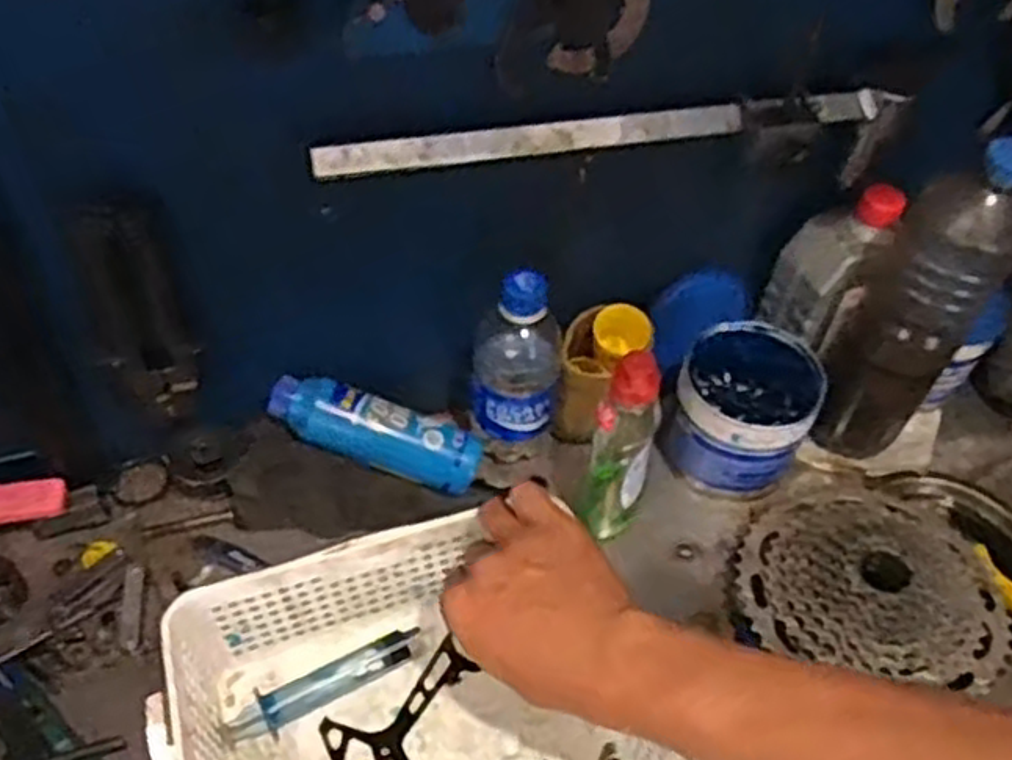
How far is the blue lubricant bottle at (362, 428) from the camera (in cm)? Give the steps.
Opposite edges: (269, 396), (480, 468)
Actual size ≈ 16.0 cm
Apparent size = √((480 − 269)² + (468 − 396)²) = 223 px
Focal length ≈ 990 px
Distance = focal length × actual size / apparent size = 990 × 16.0 / 223 = 71.0 cm
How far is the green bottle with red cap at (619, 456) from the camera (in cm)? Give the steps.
Opposite edges: (646, 349), (599, 539)
Actual size ≈ 13.6 cm
Apparent size = √((646 − 599)² + (539 − 349)²) = 196 px
Distance = focal length × actual size / apparent size = 990 × 13.6 / 196 = 68.7 cm
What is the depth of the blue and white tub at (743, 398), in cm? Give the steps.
Opposite edges: (770, 325), (714, 493)
Actual size ≈ 13.5 cm
Apparent size = √((770 − 714)² + (493 − 325)²) = 177 px
Distance = focal length × actual size / apparent size = 990 × 13.5 / 177 = 75.5 cm
